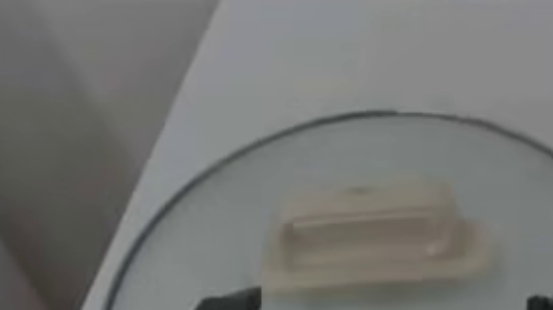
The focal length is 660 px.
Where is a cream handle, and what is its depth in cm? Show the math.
Location: (373, 234)
Opposite edges: (266, 245), (476, 224)
Apparent size = √((476 − 266)² + (245 − 224)²) = 211 px
Real size ≈ 10.3 cm
Depth = focal length × real size / apparent size = 660 × 10.3 / 211 = 32.2 cm
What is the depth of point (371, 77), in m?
0.493
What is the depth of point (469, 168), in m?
0.399
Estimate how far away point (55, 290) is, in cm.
101.4
